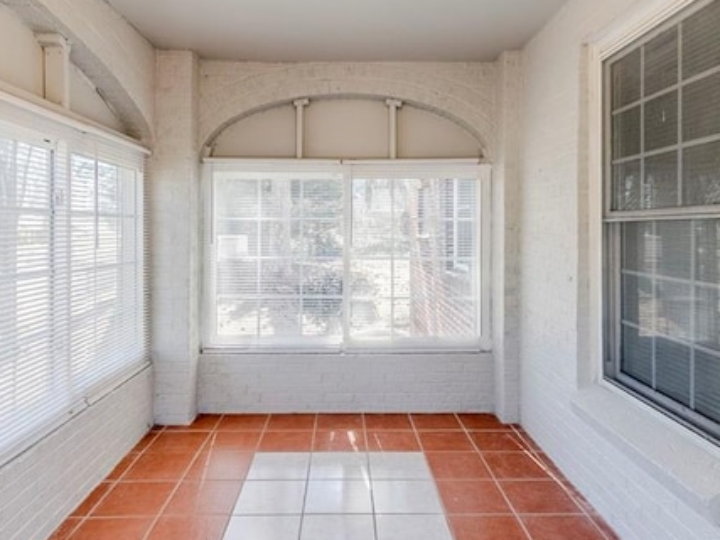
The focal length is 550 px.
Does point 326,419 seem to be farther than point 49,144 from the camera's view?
Yes

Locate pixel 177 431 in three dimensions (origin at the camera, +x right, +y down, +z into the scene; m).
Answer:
(-1.34, 1.19, 4.08)

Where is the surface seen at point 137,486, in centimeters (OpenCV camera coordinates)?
(-129, 126, 320)

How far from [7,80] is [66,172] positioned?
0.51 meters

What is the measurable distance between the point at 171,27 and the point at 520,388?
3579 mm

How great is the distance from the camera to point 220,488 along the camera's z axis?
10.4 feet

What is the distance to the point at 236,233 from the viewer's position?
442 centimetres

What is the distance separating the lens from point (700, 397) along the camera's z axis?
226 centimetres

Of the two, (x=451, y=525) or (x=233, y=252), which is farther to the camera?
(x=233, y=252)

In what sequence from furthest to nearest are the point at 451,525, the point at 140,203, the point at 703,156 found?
the point at 140,203 > the point at 451,525 > the point at 703,156

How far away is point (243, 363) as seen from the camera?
4425mm

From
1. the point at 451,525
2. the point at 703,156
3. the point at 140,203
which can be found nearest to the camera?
the point at 703,156

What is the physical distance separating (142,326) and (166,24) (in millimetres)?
2087

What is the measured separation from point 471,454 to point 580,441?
2.58 feet

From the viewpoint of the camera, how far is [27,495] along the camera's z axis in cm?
255

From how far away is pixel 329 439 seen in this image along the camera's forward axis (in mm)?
3911

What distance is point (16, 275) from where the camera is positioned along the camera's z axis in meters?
2.54

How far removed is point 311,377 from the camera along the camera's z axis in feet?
14.6

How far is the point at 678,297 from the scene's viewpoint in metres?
2.41

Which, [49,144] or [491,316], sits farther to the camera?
[491,316]

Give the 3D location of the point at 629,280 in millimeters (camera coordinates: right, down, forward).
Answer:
(1409, 58, 2833)

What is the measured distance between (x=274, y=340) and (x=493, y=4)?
289 centimetres

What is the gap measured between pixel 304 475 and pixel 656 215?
2.42 metres
